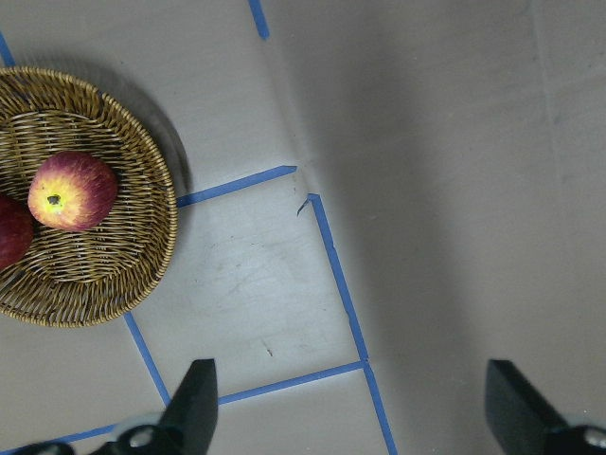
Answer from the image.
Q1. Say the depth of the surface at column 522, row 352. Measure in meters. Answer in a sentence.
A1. In camera coordinates, the surface at column 522, row 352 has a depth of 0.49 meters.

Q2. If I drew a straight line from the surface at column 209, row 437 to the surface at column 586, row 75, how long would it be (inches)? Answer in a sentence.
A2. Measured in 3D, the distance from the surface at column 209, row 437 to the surface at column 586, row 75 is 17 inches.

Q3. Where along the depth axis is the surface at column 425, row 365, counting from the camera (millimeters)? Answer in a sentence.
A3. The camera sees the surface at column 425, row 365 at a depth of 491 millimeters.

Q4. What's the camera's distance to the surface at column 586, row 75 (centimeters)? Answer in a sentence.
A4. Looking through the camera, the surface at column 586, row 75 is about 40 centimeters away.

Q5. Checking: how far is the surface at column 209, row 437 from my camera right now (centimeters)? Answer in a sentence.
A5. The surface at column 209, row 437 lies at roughly 14 centimeters from the camera.

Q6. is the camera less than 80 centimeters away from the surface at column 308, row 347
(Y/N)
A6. Y.

